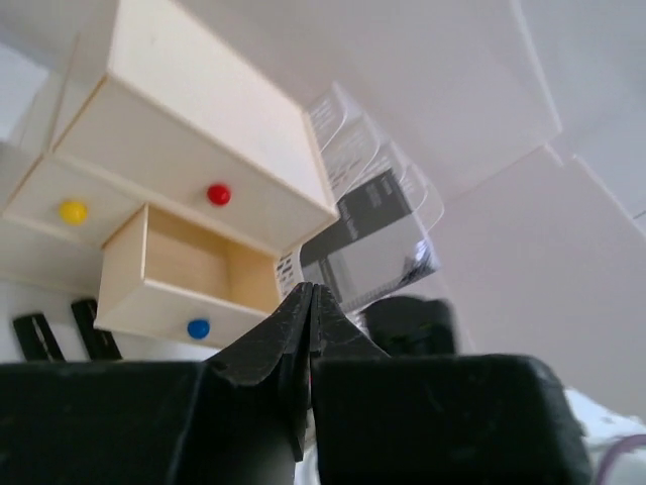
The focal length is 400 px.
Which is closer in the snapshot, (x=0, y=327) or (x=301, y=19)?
(x=0, y=327)

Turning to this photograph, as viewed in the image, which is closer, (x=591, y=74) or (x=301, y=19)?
(x=301, y=19)

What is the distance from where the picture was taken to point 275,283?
40.6 cm

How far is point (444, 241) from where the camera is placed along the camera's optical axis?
1.005 metres

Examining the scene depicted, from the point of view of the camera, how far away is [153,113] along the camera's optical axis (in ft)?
0.845

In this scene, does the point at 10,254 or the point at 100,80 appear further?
the point at 10,254

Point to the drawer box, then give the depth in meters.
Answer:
(202,111), 0.291 meters

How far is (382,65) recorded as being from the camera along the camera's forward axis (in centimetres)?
66.5

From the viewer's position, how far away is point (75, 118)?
0.249 meters

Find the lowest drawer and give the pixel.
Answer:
(172, 278)

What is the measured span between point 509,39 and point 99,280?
0.733 meters

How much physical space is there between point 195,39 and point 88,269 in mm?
231

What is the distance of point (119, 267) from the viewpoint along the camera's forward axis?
308 mm

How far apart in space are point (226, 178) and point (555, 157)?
856 mm

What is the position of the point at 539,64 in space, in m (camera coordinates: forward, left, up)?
(0.737, -0.403, 0.347)

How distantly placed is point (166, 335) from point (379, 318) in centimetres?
18.7

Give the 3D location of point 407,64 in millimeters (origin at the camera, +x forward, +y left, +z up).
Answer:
(674, -140, 316)

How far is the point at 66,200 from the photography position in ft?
0.976

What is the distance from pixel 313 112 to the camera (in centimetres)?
56.4
